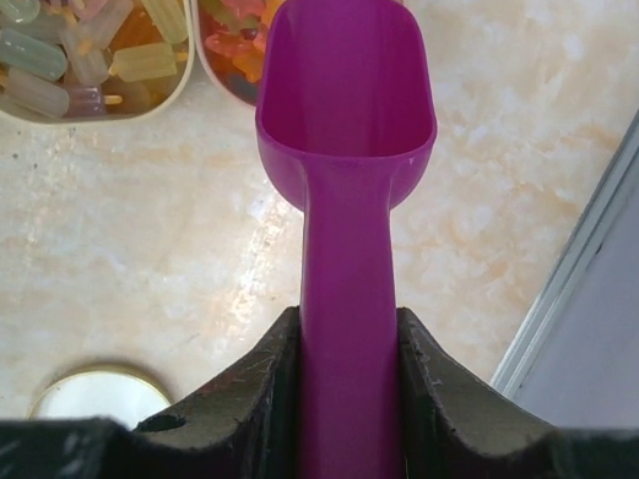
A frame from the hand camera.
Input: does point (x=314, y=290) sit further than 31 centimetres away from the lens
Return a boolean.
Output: False
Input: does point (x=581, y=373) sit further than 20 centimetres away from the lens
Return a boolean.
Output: True
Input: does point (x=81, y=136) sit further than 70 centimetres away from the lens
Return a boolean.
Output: False
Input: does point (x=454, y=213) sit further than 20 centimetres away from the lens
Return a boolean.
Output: True
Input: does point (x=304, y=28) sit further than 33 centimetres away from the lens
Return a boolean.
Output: False
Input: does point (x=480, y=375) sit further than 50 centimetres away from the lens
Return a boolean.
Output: False
